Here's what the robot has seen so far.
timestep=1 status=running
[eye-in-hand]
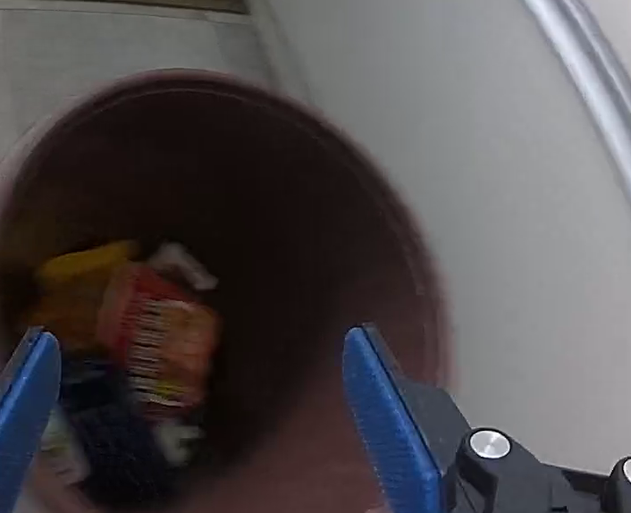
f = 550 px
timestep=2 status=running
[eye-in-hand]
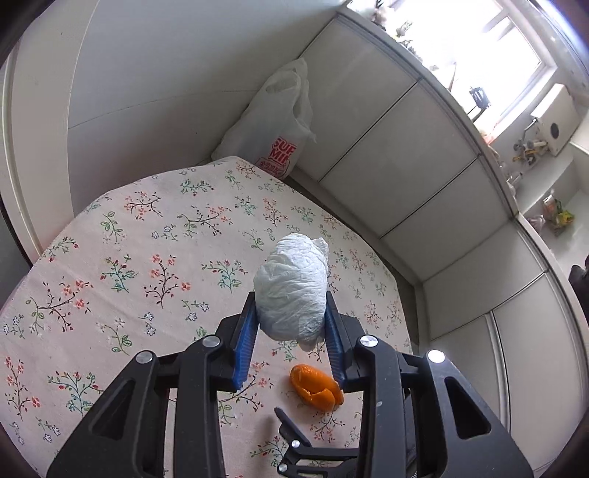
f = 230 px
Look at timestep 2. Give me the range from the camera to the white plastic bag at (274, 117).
The image puts the white plastic bag at (274, 117) at a depth of 0.648 m.
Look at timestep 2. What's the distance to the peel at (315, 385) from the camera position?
The z-distance from the camera to the peel at (315, 385) is 0.215 m.
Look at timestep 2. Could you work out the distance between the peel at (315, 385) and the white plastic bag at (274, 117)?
From the peel at (315, 385) to the white plastic bag at (274, 117) it is 0.713 m.
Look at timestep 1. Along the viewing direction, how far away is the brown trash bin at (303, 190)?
Looking through the camera, the brown trash bin at (303, 190) is about 0.346 m away.
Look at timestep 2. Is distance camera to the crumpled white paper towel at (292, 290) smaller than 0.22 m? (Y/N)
Y.
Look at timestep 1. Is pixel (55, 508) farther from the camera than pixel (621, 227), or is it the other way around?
Measured from the camera, the farther of pixel (55, 508) and pixel (621, 227) is pixel (621, 227).
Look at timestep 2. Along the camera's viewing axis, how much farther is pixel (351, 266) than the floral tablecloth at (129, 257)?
With the floral tablecloth at (129, 257) set to zero depth, pixel (351, 266) sits at 0.239 m.
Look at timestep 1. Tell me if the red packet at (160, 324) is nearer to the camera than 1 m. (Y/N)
Y.
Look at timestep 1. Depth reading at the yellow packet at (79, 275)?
The yellow packet at (79, 275) has a depth from the camera of 0.402 m.
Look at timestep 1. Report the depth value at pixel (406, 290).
The z-distance from the camera to pixel (406, 290) is 0.331 m.
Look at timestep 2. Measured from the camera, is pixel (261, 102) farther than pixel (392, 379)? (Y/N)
Y.
